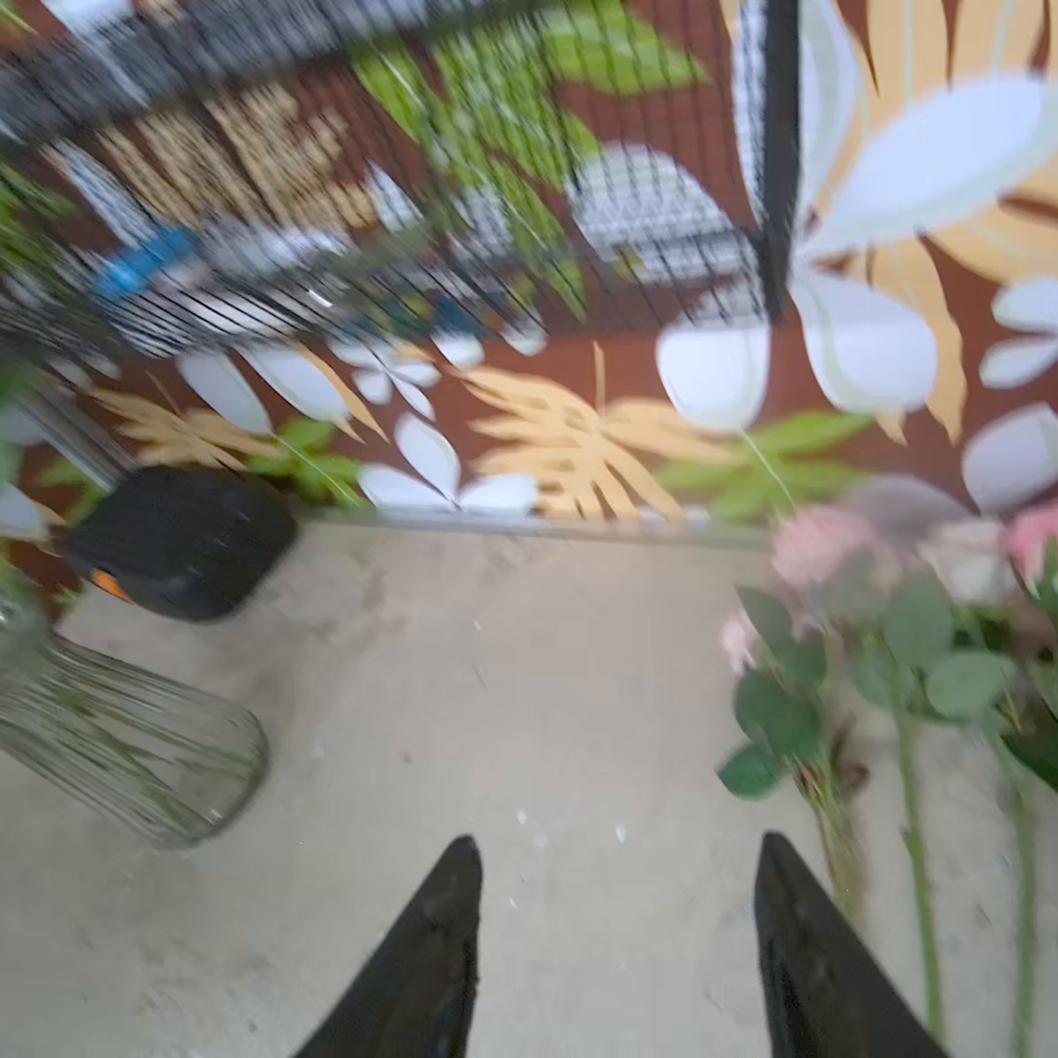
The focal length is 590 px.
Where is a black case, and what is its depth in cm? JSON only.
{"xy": [183, 538], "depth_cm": 59.5}
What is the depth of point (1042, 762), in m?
0.320
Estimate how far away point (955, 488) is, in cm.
45.6
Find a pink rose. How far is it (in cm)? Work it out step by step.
Pixel: (823, 534)
Endpoints: (776, 574), (853, 512)
Size in the image = √((853 − 776)² + (574 − 512)²) = 99 px
True size ≈ 6.0 cm
Distance = focal length × true size ÷ size in the image = 590 × 6.0 ÷ 99 = 35.8 cm
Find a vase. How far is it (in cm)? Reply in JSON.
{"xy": [142, 743], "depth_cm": 40.2}
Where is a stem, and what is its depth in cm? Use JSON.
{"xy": [906, 718], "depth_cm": 39.2}
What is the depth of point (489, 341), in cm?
47.1
